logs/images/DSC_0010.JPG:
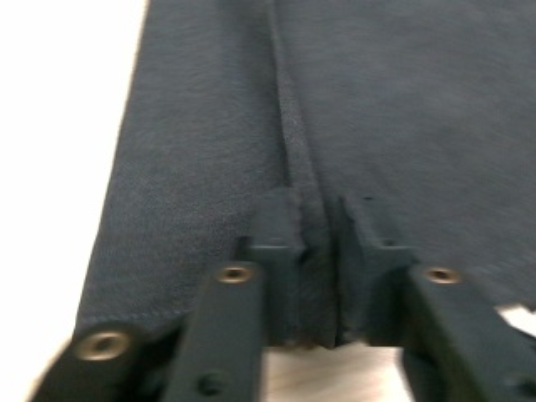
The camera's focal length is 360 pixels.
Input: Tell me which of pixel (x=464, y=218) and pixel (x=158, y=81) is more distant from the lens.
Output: pixel (x=158, y=81)
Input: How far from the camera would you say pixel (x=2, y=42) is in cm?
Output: 16.6 cm
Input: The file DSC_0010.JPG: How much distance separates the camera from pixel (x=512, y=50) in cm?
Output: 14.1 cm
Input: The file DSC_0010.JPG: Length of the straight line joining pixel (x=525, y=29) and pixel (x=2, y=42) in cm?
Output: 22.7 cm
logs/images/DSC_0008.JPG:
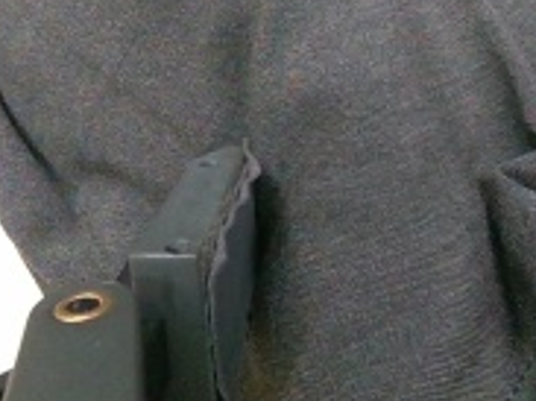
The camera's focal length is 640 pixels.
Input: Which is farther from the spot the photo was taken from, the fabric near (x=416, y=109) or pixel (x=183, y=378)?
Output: the fabric near (x=416, y=109)
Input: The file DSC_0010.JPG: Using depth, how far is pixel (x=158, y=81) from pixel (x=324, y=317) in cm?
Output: 10.8 cm
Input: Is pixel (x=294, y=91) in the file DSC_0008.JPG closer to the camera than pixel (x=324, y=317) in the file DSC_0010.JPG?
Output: no
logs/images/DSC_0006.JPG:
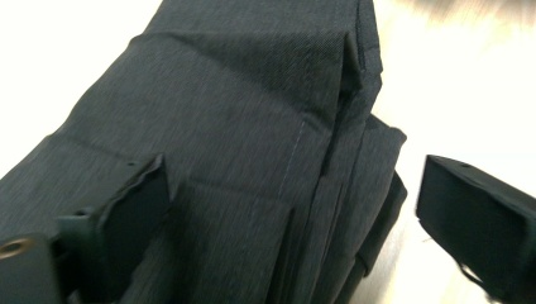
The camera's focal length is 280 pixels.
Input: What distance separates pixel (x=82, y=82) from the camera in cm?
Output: 18.6 cm
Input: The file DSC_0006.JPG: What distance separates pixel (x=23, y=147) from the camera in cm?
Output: 16.9 cm
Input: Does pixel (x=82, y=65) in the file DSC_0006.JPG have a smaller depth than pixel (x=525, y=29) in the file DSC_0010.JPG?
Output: no
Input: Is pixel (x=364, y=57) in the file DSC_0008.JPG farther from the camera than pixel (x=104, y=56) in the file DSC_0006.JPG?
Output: no
